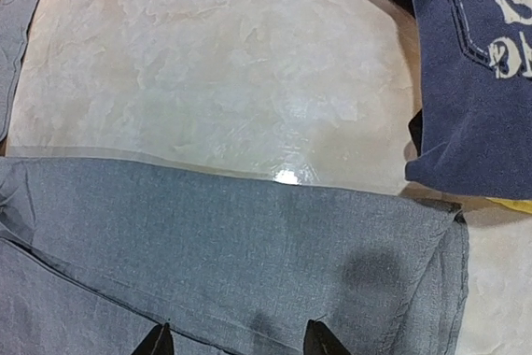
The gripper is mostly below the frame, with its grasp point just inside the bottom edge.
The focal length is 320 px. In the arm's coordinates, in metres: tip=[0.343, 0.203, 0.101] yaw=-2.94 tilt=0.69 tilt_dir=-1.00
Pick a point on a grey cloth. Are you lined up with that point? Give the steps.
Grey cloth: at (95, 250)
Where the gripper would land if it went straight down: (280, 293)
Offset right in the image ~ -0.132 m
Offset up in the image ~ 0.024 m
Image right, in the arm's axes = (cos(yaw), sin(yaw)) = (cos(-2.94), sin(-2.94)) = (-0.980, -0.200)
Image up, in the arm's axes = (-sin(yaw), cos(yaw)) = (0.200, -0.980)
Move = offset right * image right + offset up * image up = -0.132 * (-0.980, -0.200) + 0.024 * (0.200, -0.980) = (0.134, 0.003) m
New position = tip + move = (0.343, 0.203) + (0.134, 0.003) = (0.477, 0.206) m
Distance to move = sqrt(0.134**2 + 0.003**2) = 0.134 m
Lined up (within 0.02 m)? 0.134 >= 0.02, so no
